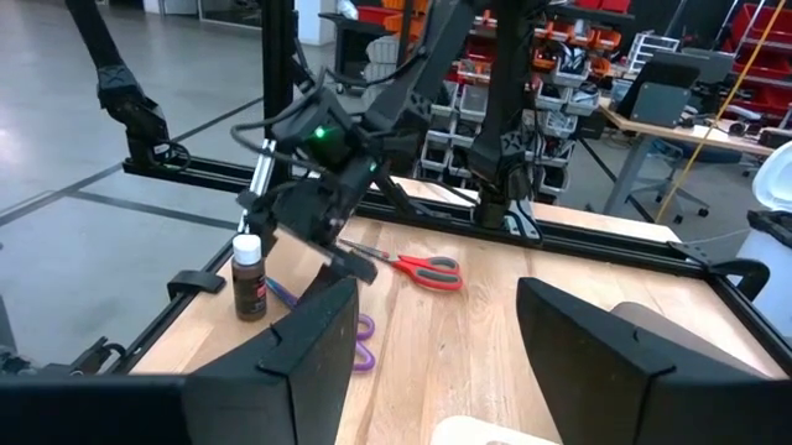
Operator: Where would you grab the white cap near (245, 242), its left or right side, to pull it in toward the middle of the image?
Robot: Right
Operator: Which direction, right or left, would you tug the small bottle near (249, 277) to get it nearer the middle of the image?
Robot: Right
